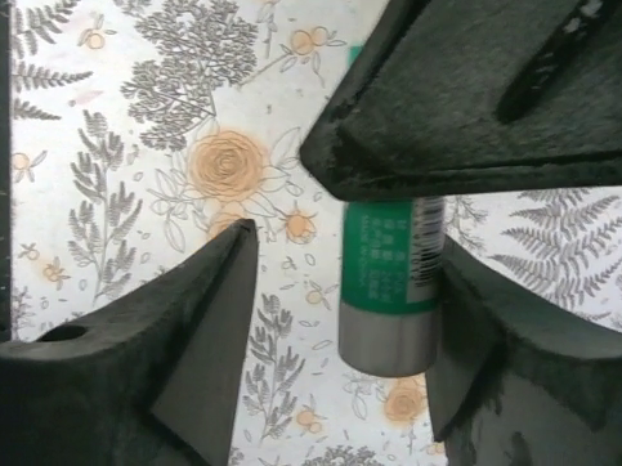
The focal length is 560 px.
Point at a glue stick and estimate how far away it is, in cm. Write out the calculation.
Position in the image: (389, 279)
Edges: (340, 284), (438, 288)
Span in the image = √((438 − 340)² + (288 − 284)²) = 98 px
True span ≈ 1.8 cm
Distance = focal length × true span ÷ span in the image = 560 × 1.8 ÷ 98 = 10.3 cm
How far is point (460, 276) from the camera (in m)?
0.100
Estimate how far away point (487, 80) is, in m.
0.078
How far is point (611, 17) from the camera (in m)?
0.069
